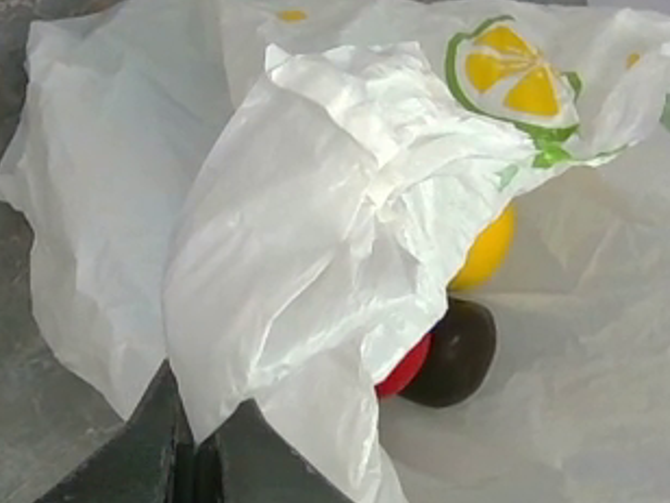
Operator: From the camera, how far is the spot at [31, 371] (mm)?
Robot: approximately 345 mm
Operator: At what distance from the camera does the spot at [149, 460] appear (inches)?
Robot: approximately 3.7 in
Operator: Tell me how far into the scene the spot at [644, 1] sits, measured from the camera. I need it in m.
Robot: approximately 0.755 m
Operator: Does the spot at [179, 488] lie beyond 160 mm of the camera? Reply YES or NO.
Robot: NO
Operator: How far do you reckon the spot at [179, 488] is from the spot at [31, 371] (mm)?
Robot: approximately 278 mm
